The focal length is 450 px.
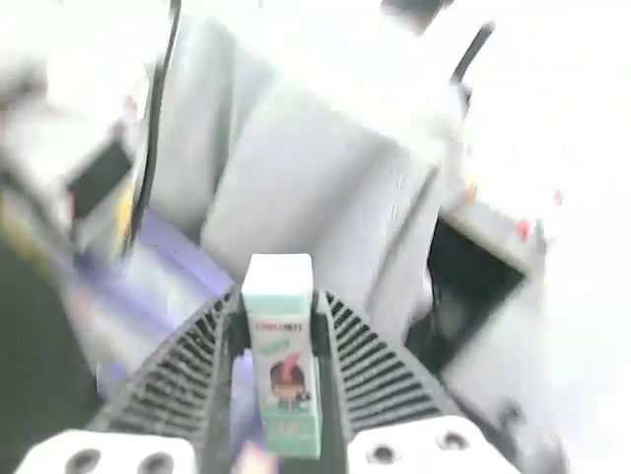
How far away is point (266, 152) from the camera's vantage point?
599mm

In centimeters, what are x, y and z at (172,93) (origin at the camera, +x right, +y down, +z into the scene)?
(-19.8, -19.9, 64.4)

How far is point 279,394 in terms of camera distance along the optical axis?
13.8 centimetres

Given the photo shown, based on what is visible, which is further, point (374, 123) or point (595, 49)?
point (595, 49)

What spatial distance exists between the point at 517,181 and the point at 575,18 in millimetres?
570

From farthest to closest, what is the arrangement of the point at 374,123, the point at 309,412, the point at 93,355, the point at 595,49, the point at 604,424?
the point at 595,49 → the point at 604,424 → the point at 374,123 → the point at 93,355 → the point at 309,412

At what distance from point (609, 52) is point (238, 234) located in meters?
1.50

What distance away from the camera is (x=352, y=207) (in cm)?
59.8

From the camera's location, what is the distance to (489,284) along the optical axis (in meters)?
1.45

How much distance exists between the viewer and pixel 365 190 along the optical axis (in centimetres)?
58.7

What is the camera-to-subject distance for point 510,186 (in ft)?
5.58

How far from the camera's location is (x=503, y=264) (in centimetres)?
141.6

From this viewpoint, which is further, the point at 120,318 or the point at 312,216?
the point at 312,216

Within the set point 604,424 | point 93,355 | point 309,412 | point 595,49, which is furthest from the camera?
point 595,49

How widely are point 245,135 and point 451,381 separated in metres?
1.33

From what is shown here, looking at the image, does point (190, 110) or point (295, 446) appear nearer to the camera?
point (295, 446)

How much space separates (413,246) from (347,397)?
1.770 feet

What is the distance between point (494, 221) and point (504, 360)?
464 mm

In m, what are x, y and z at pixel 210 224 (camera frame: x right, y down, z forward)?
(-0.142, -0.011, 0.636)

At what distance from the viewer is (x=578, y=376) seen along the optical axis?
122.9 centimetres

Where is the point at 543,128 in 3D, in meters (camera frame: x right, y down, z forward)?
(0.846, -0.374, 1.625)

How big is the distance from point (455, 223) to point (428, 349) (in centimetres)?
49.3

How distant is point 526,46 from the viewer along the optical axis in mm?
1595
